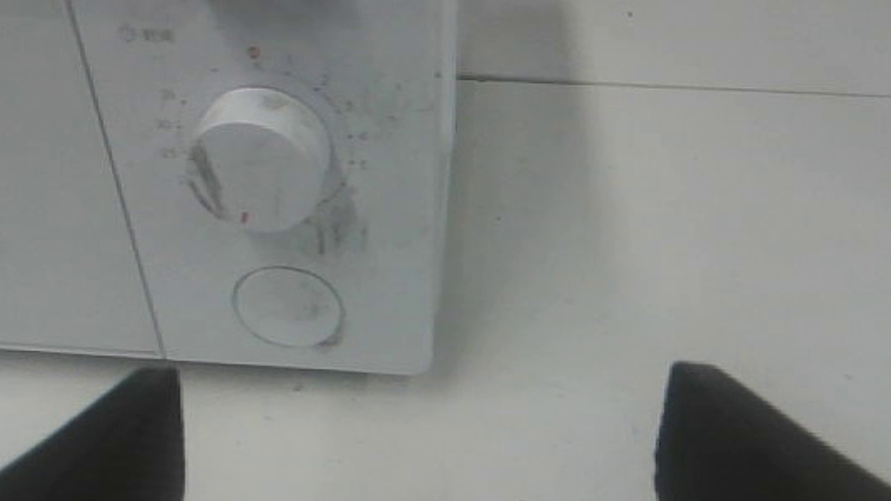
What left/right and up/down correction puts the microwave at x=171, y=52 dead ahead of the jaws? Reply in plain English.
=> The gripper is lined up with the microwave once it moves 6.3 centimetres to the left and 3.2 centimetres up.
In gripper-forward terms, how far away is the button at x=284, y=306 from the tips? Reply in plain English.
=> Along where the gripper points, the separation between its tips and the button at x=284, y=306 is 14.2 centimetres.
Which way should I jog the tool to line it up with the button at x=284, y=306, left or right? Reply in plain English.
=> Relative to the end effector, the button at x=284, y=306 falls on the left.
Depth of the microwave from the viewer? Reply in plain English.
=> The depth at the microwave is 21.9 centimetres.
